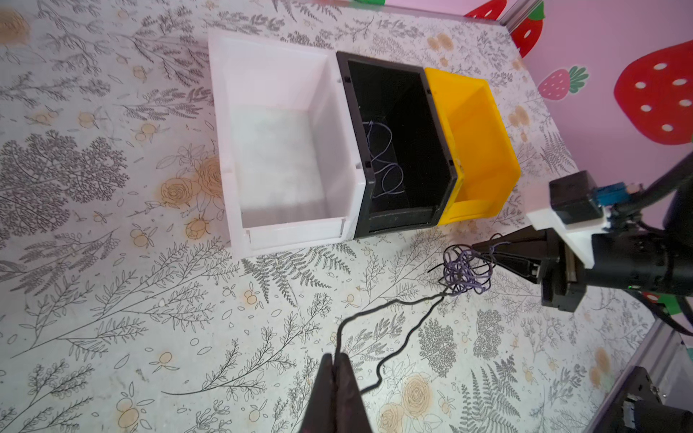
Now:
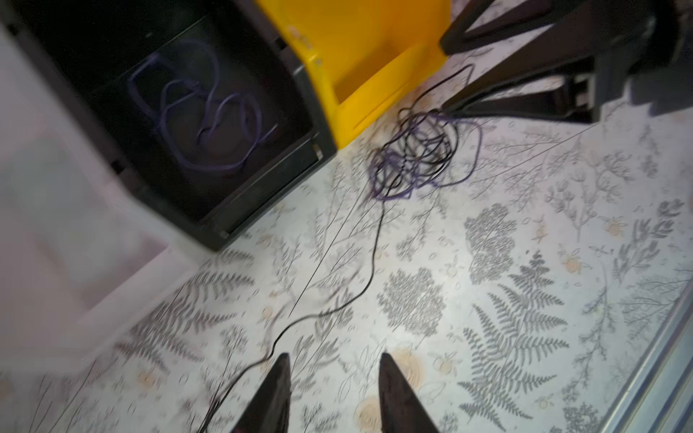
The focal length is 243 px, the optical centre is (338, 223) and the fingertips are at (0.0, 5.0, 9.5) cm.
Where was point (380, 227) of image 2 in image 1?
[433, 285]
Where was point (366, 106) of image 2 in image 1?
[458, 212]
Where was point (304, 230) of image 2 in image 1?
[391, 259]
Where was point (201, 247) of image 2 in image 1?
[354, 230]
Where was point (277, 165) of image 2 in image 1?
[411, 211]
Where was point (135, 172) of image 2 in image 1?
[371, 172]
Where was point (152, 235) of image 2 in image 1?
[350, 205]
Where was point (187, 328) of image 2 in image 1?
[296, 277]
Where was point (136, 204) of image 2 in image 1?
[362, 186]
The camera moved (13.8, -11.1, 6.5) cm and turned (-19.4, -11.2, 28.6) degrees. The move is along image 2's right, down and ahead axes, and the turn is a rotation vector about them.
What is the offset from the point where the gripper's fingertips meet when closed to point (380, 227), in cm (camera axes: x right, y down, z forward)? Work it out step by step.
Same point in image 1: (433, 285)
Lens distortion: small
With the camera's turn undone = (433, 285) rotated by (19.4, 11.2, -28.6) degrees = (492, 135)
Shift in x = 492 - 380 = 112 px
Pixels from centre = 492 - 338 = 154 px
Depth = (focal length × move right - pixels from centre × move ahead) / shift = (243 × 13.8 - 154 × 6.5) / 112 = (3353.4 - 1001) / 112 = 2352.4 / 112 = 21.0 cm
Right of the camera = (x - centre x) × depth / focal length = (380 - 338) × 21.0 / 243 = 3.6 cm
Down from the camera = (y - centre y) × depth / focal length = (227 - 223) × 21.0 / 243 = 0.3 cm
From the fingertips = (right, down, depth) - fingertips = (3.6, 0.3, 21.0) - (0.0, 5.0, 9.5) = (3.6, -4.7, 11.5) cm
Would the fingertips close on that exact spot? no
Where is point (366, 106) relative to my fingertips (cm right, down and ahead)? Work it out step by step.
Same point in image 1: (458, 212)
Lens distortion: small
With the camera's turn undone = (458, 212) rotated by (19.4, 11.2, -28.6) degrees = (494, 32)
Shift in x = 494 - 366 = 128 px
Pixels from centre = 494 - 338 = 156 px
Depth = (focal length × move right - pixels from centre × move ahead) / shift = (243 × 13.8 - 156 × 6.5) / 128 = (3353.4 - 1014) / 128 = 2339.4 / 128 = 18.3 cm
Right of the camera ≈ 2.1 cm
Down from the camera ≈ -8.3 cm
From the fingertips = (right, down, depth) - fingertips = (2.1, -8.3, 18.3) - (0.0, 5.0, 9.5) = (2.1, -13.3, 8.8) cm
Would the fingertips close on that exact spot? no
